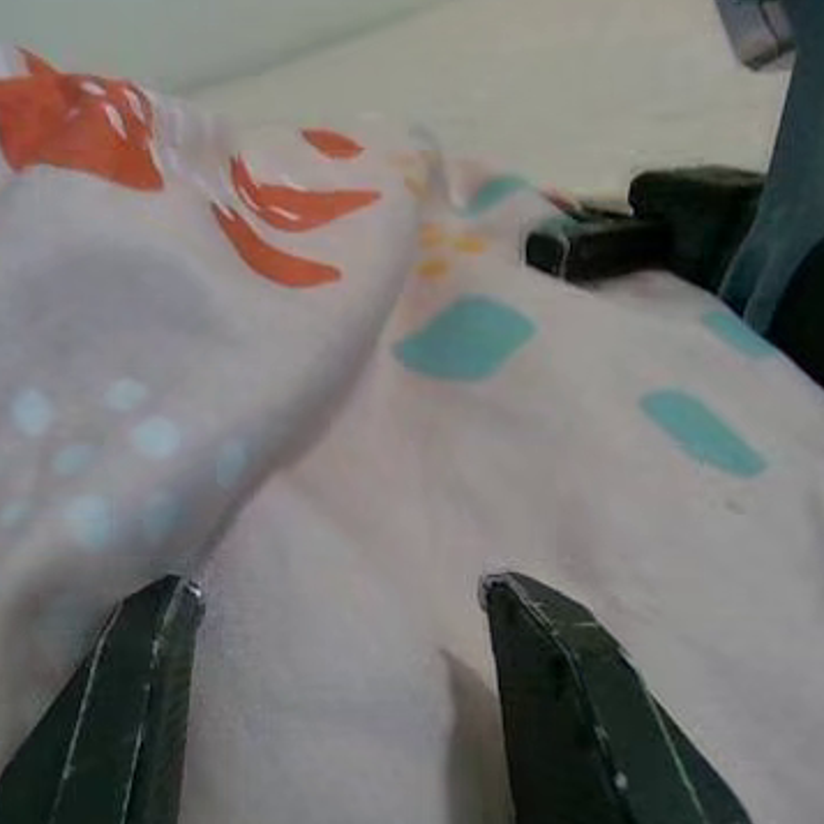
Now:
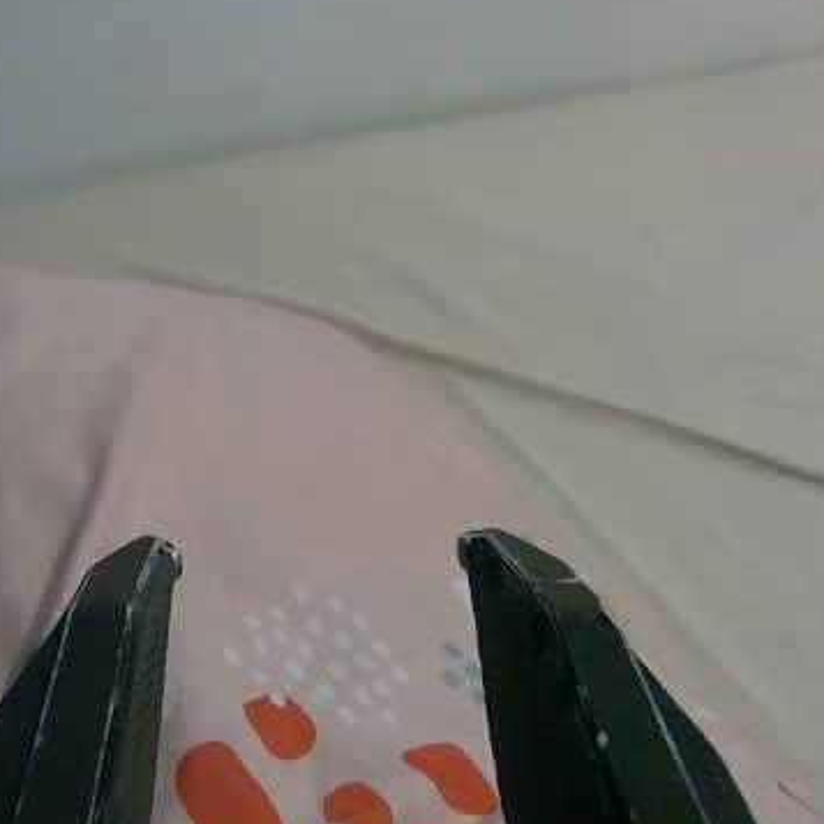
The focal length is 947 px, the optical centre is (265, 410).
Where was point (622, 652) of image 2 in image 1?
on the gripper
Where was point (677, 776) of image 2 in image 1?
on the gripper
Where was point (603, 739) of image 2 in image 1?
on the gripper
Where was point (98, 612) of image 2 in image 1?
on the gripper
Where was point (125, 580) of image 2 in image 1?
on the gripper
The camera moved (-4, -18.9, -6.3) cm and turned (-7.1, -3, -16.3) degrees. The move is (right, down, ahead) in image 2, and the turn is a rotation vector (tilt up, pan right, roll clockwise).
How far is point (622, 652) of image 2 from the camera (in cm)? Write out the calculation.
Match in image 1: it moves with the camera, so can't triangulate
Estimated depth ≈ 8.4 cm
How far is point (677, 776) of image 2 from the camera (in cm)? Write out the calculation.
Match in image 1: it moves with the camera, so can't triangulate
Estimated depth ≈ 7.3 cm
